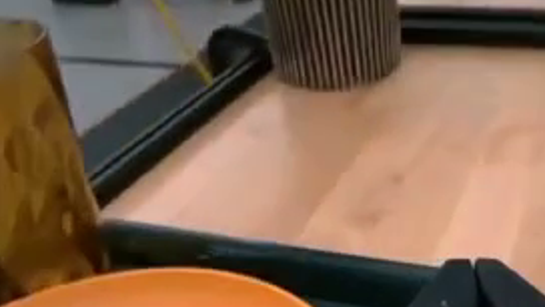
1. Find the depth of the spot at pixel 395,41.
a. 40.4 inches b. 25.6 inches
b
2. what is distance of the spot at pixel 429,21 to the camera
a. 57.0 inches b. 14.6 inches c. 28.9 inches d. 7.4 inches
c
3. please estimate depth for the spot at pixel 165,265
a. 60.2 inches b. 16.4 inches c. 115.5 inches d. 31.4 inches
b
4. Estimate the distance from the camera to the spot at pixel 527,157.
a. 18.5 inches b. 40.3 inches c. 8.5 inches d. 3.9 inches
a
